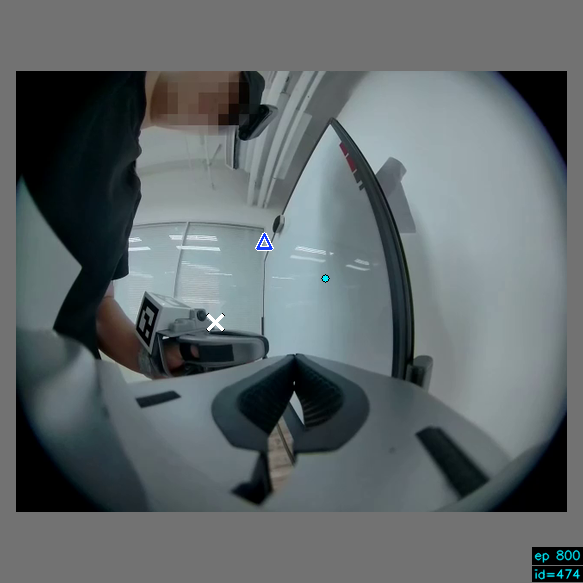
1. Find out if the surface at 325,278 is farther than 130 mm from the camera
yes
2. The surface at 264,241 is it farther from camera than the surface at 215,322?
yes
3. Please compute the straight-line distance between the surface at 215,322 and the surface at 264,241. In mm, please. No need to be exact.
approximately 1159 mm
